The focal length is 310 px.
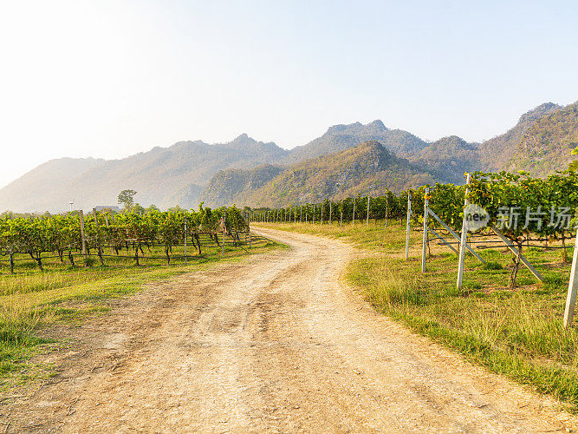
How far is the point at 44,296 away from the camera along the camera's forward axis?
386 inches

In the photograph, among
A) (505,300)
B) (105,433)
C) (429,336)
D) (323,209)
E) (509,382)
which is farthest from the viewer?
(323,209)

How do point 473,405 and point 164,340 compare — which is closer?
point 473,405

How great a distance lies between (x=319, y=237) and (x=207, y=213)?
1268cm

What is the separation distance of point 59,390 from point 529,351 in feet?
23.2

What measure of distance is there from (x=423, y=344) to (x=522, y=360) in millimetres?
1609

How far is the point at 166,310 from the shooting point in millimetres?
8453

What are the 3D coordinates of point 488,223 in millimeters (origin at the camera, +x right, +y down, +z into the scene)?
(6162, 210, 9219)

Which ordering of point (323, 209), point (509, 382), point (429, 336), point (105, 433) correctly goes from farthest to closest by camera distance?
1. point (323, 209)
2. point (429, 336)
3. point (509, 382)
4. point (105, 433)

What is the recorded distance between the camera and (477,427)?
3309 mm

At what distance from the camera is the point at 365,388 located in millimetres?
4263

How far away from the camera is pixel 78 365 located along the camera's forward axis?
5.18 metres

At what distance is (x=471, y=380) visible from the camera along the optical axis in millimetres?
4328

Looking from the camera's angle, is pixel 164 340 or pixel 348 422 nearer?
pixel 348 422

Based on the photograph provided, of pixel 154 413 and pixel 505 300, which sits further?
pixel 505 300

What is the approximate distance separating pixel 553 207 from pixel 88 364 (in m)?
12.8

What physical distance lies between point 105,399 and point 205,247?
2115 centimetres

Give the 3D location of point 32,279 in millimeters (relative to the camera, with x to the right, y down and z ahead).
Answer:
(-10205, 2492, 13200)

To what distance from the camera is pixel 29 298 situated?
978 centimetres

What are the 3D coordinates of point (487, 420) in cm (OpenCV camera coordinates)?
(229, 234, 343)

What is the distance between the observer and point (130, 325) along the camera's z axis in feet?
23.9

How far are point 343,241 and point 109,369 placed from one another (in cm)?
2306

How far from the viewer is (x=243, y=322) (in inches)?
292
